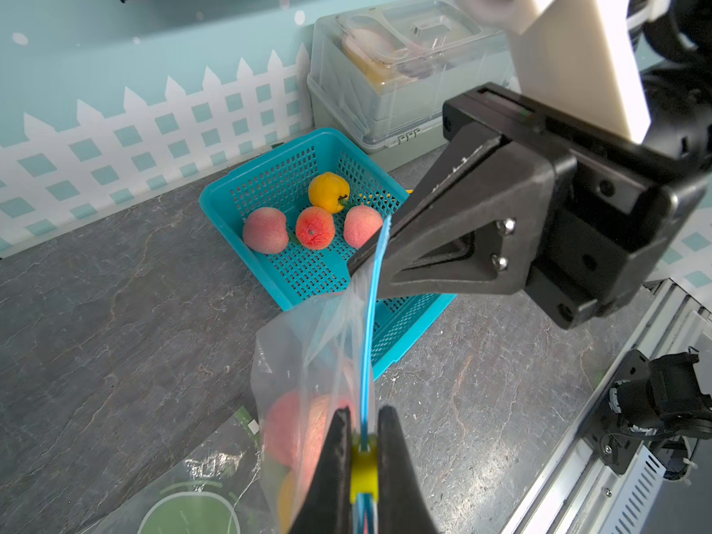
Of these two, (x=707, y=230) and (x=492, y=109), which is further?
(x=707, y=230)

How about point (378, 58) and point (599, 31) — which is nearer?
point (599, 31)

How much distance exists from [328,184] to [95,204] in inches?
16.24

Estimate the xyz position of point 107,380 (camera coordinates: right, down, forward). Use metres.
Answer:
(-0.332, 0.141, 0.415)

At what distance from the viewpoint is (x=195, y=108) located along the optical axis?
1.741 feet

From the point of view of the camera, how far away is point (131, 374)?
421 mm

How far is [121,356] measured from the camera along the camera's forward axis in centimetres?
43.0

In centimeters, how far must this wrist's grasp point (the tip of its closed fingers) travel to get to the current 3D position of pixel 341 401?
2.0

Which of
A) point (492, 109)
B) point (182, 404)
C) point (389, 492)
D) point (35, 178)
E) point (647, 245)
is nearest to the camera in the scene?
point (389, 492)

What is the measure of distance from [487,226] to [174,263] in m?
0.516

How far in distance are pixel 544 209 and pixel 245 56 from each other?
1.928 feet

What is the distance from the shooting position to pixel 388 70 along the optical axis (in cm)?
45.7

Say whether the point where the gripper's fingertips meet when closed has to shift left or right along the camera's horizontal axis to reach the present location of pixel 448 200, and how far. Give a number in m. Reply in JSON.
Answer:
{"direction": "right", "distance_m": 0.033}

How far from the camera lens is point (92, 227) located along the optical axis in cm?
51.2

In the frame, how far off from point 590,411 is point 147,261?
2.438 ft

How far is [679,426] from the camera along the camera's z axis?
1.196ft

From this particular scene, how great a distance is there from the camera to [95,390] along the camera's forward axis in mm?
408

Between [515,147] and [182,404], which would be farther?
[182,404]

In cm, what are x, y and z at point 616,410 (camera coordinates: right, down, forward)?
(40.1, 20.6, 45.1)

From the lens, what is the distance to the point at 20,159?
43.2 cm

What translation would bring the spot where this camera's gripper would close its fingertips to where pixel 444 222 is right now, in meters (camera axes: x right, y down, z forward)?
(0.030, -0.064, 0.015)

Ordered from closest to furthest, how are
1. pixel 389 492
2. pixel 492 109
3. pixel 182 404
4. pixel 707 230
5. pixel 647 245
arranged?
pixel 389 492
pixel 647 245
pixel 492 109
pixel 182 404
pixel 707 230

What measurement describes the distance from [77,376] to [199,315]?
15.8 cm

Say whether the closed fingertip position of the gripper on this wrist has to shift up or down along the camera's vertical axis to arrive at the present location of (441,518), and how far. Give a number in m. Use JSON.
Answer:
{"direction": "down", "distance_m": 0.250}

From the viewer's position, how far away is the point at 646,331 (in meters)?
0.540

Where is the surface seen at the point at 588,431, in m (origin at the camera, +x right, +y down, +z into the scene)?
(0.349, 0.231, 0.443)

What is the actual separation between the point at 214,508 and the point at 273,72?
654mm
